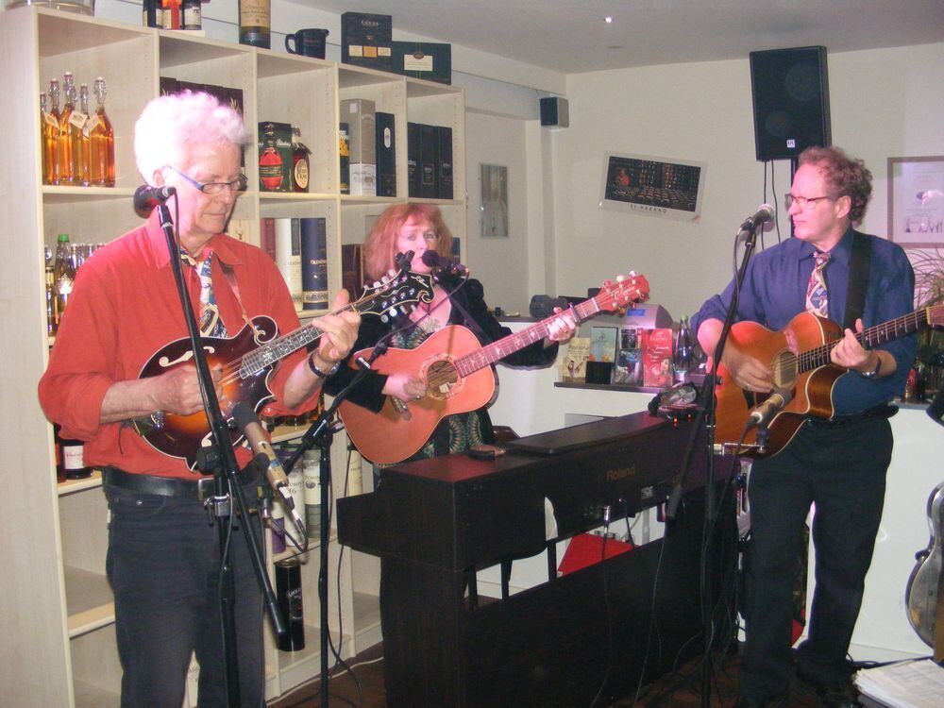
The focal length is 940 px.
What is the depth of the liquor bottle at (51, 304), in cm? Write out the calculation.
Endpoints: (49, 265), (52, 336)
Physical size ~ 18.9 cm
Size in the image = sqrt((52 - 49)**2 + (336 - 265)**2) = 71 px
Depth = focal length * physical size / size in the image = 940 * 18.9 / 71 = 250.2 cm
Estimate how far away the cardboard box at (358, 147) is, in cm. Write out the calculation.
Endpoints: (358, 98), (358, 196)
Physical size ~ 34.6 cm
Size in the image = 196 - 98 = 98 px
Depth = focal length * physical size / size in the image = 940 * 34.6 / 98 = 331.9 cm
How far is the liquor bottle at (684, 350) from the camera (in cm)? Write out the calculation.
Endpoints: (683, 317), (683, 381)
Physical size ~ 23.6 cm
Size in the image = 381 - 317 = 64 px
Depth = focal length * physical size / size in the image = 940 * 23.6 / 64 = 346.6 cm
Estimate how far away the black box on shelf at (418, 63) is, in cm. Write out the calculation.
Endpoints: (391, 63), (451, 63)
Physical size ~ 23.7 cm
Size in the image = 451 - 391 = 60 px
Depth = focal length * physical size / size in the image = 940 * 23.7 / 60 = 371.3 cm
